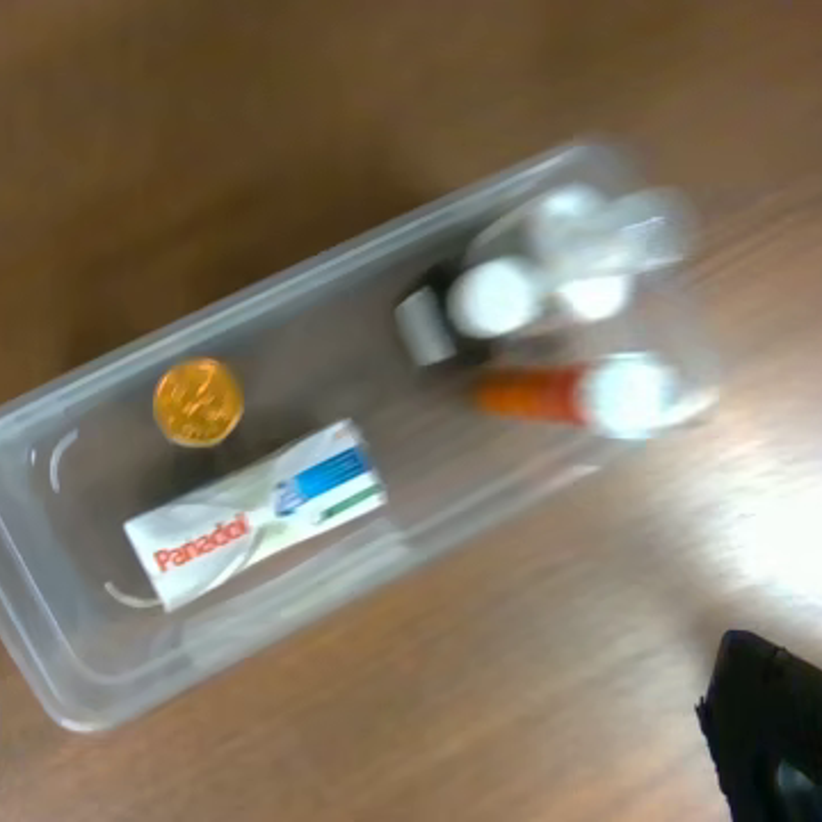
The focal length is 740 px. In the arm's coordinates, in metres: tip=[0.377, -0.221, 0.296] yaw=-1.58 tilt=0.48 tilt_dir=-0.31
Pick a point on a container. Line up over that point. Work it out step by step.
Container: pixel (58, 466)
Where the gripper would land: (269, 482)
Offset right in the image ≈ -0.107 m
Offset up in the image ≈ 0.005 m
Image right, in the arm's axes = (cos(yaw), sin(yaw)) = (cos(-1.58), sin(-1.58)) = (-0.009, -1.000)
Image up, in the arm's axes = (-sin(yaw), cos(yaw)) = (1.000, -0.009)
Move = offset right × image right + offset up × image up = -0.107 × (-0.009, -1.000) + 0.005 × (1.000, -0.009) = (0.006, 0.107) m
New position = tip + move = (0.377, -0.221) + (0.006, 0.107) = (0.383, -0.114) m
Length of the move = √(0.006² + 0.107²) = 0.107 m
Lined up already (within 0.02 m)? 0.107 ≥ 0.02, so no
